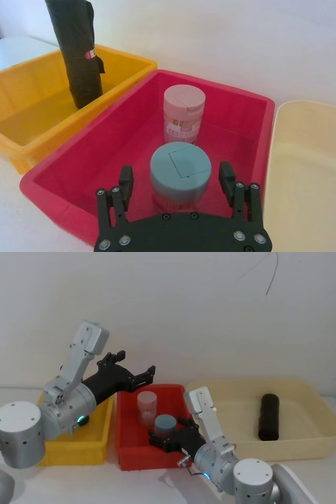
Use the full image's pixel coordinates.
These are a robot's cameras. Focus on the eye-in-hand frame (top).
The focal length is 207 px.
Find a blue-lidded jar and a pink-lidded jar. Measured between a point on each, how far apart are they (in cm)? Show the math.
Blue-lidded jar: pixel (181, 169), depth ≈ 16.2 cm
Pink-lidded jar: pixel (183, 112), depth ≈ 23.1 cm
Difference in the image plane ≈ 4.9 cm
Depth difference = 23.1 - 16.2 = 6.9 cm
Distance = sqrt(difference in the image plane^2 + depth difference^2) = sqrt(4.9^2 + 6.9^2) = 8.5 cm
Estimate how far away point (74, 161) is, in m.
0.203
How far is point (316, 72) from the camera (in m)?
0.292
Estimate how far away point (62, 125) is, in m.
0.214
